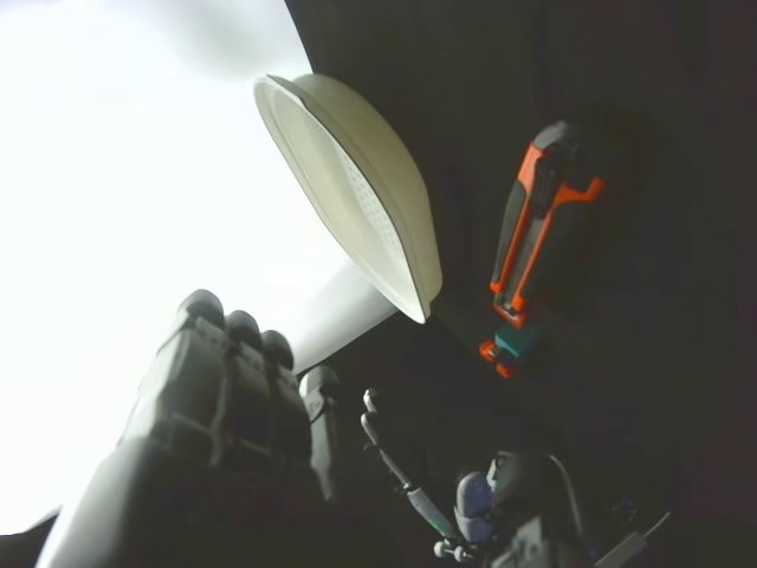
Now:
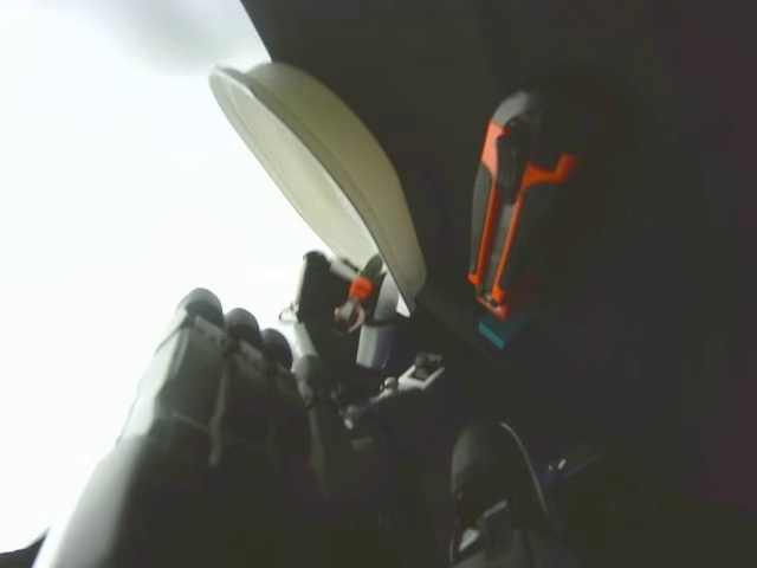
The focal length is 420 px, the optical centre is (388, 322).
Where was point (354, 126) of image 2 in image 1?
[390, 137]
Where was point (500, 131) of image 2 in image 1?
[540, 154]
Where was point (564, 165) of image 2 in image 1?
[595, 187]
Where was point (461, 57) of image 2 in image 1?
[506, 85]
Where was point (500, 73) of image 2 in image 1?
[541, 102]
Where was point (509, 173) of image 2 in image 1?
[543, 191]
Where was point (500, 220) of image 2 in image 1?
[528, 233]
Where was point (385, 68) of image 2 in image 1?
[429, 87]
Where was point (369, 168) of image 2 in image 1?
[402, 178]
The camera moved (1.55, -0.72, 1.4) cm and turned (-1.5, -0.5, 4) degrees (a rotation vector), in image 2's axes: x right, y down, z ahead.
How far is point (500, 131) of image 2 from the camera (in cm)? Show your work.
In image 1: (540, 154)
Lens distortion: small
With the camera's turn undone = (540, 154) rotated by (1.5, 0.5, -4) degrees = (533, 130)
Disparity in x = 533 - 500 = 33 px
Pixels from centre = 533 - 388 = 145 px
Depth = (focal length * move right - pixels from centre * move ahead) / disparity = (420 * 1.55 - 145 * 1.4) / 33 = (651 - 203) / 33 = 448 / 33 = 13.6 cm
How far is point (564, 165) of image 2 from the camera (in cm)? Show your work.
In image 1: (595, 187)
Lens distortion: too large to triangulate
Estimated depth: about 12.4 cm
